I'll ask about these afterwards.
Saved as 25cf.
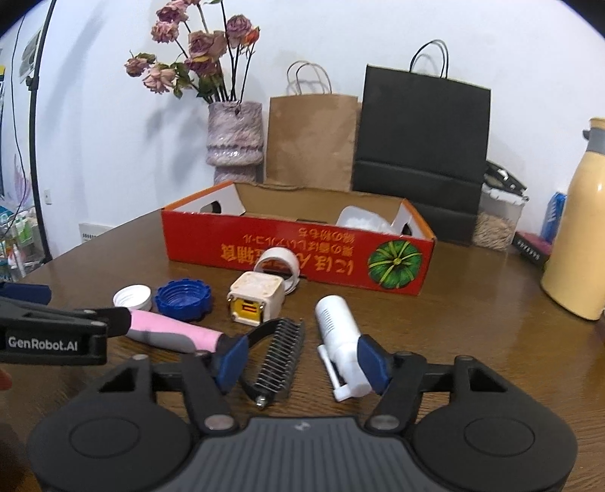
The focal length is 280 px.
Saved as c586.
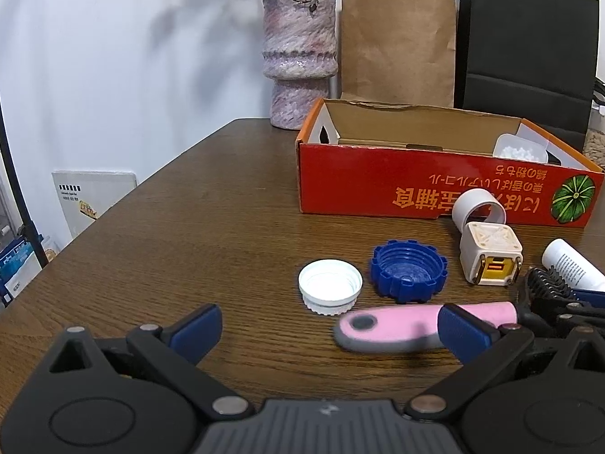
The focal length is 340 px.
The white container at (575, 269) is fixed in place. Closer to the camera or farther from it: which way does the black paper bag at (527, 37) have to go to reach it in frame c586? closer
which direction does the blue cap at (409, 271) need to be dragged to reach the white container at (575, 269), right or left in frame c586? right
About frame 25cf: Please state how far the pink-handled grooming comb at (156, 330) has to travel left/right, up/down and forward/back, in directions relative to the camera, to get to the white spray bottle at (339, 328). right: 14.4 centimeters / up: 0.3 centimeters / forward: 1.2 centimeters
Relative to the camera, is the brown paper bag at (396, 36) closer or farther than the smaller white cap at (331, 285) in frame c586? farther
